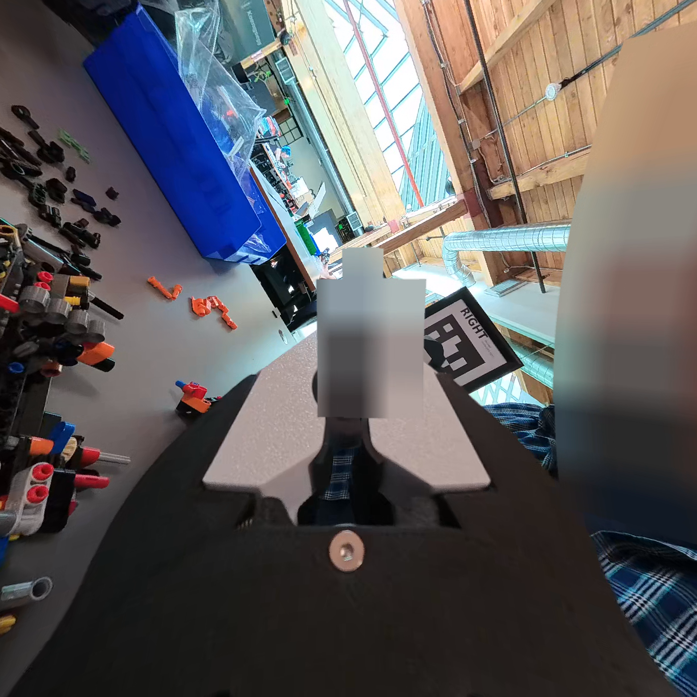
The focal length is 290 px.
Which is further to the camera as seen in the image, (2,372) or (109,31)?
(109,31)

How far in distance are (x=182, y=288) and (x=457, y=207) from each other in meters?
4.39

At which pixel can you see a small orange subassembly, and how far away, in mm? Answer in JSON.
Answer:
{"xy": [192, 398], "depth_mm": 230}

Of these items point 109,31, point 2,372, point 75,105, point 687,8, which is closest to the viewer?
point 2,372

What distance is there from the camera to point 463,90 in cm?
340.4

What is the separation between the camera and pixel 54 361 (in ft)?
0.48

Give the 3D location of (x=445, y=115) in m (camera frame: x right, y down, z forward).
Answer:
(1.219, -2.912, 3.656)

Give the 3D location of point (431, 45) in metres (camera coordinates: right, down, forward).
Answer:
(0.965, -3.545, 3.418)

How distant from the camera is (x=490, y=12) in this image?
2.93 meters

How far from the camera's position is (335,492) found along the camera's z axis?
0.31 meters

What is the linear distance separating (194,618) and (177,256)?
40.2 centimetres

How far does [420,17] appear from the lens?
3329 millimetres

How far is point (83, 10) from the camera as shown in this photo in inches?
15.09

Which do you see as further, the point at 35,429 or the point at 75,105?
the point at 75,105

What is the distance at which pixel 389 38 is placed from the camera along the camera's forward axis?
4773mm

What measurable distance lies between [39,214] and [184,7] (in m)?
0.47

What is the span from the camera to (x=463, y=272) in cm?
478.4

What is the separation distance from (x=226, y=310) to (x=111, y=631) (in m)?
0.40
